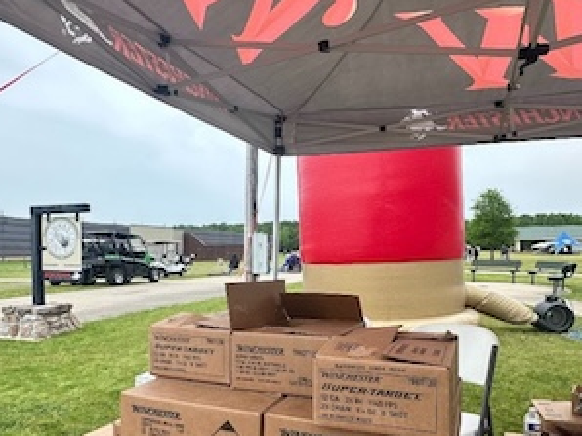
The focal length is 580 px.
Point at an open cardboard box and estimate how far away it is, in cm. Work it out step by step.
Position in the image: (284, 333)
Opposite edges: (233, 358), (358, 300)
Span in pixels = √((358 - 233)² + (358 - 300)²) = 138 px
Real span ≈ 33.2 cm
Distance = focal length · real span / span in pixels = 580 · 33.2 / 138 = 139.5 cm
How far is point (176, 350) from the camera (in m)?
1.371
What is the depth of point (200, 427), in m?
1.236
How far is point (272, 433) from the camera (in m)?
1.186
